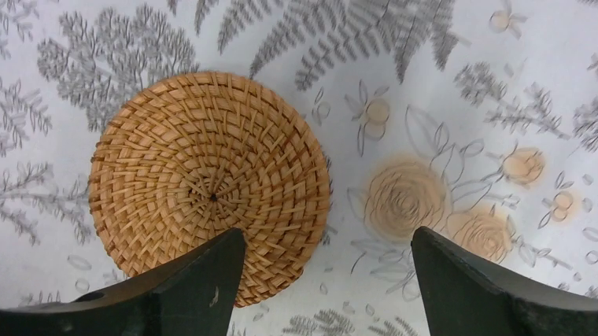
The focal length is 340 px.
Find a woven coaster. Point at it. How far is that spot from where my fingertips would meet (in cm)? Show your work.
Where the fingertips would meet: pixel (327, 234), depth ≈ 14.9 cm
Woven coaster: pixel (209, 164), depth ≈ 15.2 cm
Forward = object depth − fingertip depth = 15.2 − 14.9 = 0.3 cm
Right of the fingertips ≈ -5.3 cm
Down from the fingertips ≈ -3.1 cm
Straight-line distance = √(forward² + right² + down²) = √(0.3² + (-5.3)² + (-3.1)²) = 6.1 cm
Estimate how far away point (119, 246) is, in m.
0.15
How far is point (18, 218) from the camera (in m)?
0.16
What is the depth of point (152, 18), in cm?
14.7
